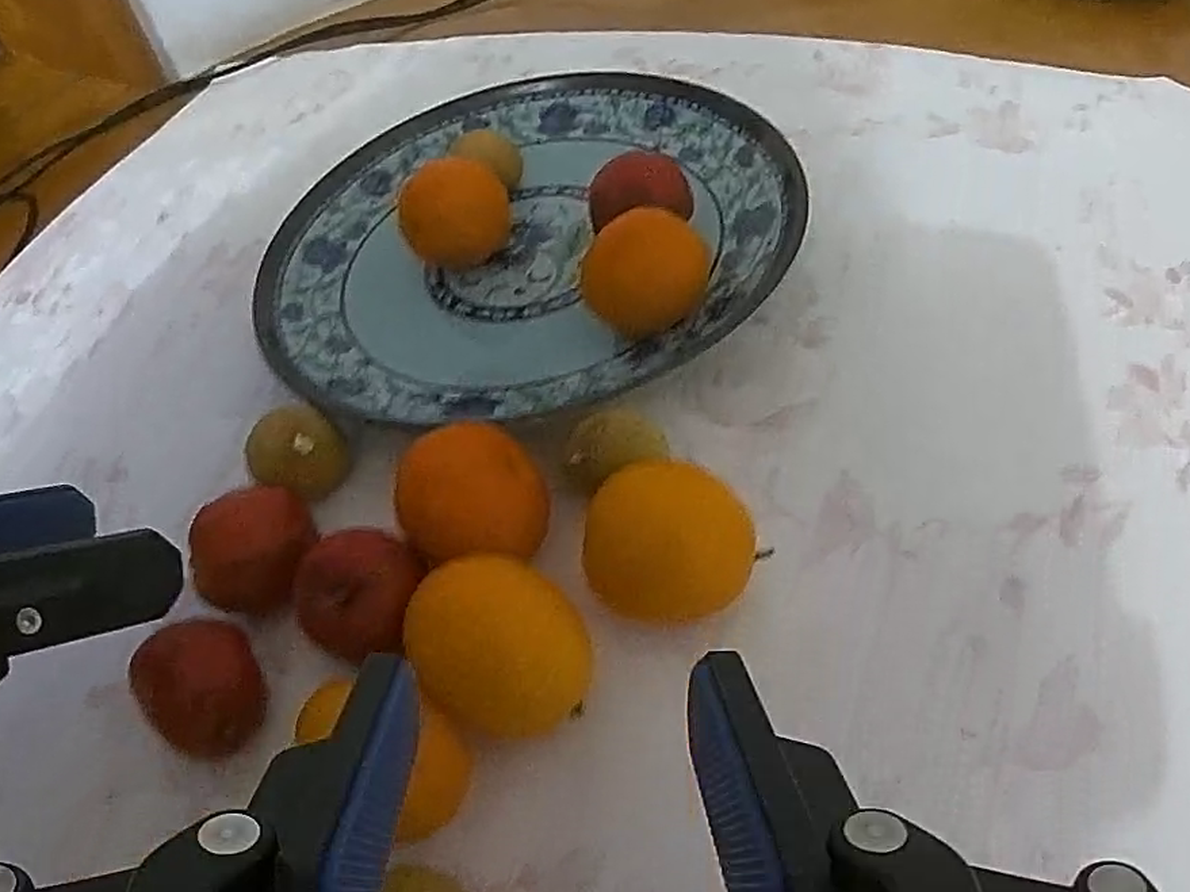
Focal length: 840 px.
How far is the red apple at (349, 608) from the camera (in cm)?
18.2
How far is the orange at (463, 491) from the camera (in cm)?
18.2
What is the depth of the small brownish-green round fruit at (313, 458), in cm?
22.4
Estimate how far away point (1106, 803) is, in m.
0.129
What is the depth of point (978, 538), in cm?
17.2
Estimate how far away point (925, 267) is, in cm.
22.6
